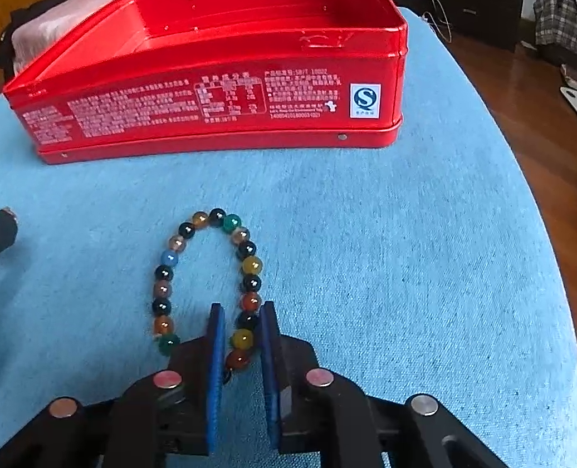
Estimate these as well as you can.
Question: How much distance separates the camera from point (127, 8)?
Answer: 27.7 centimetres.

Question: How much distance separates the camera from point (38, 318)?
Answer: 12.7 centimetres.

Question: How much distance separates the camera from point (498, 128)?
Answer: 18.5 centimetres.

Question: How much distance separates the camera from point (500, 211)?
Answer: 14.6 centimetres.

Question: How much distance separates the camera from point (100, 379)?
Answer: 11.1 centimetres.

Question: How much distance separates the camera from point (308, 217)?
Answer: 15.2 centimetres.

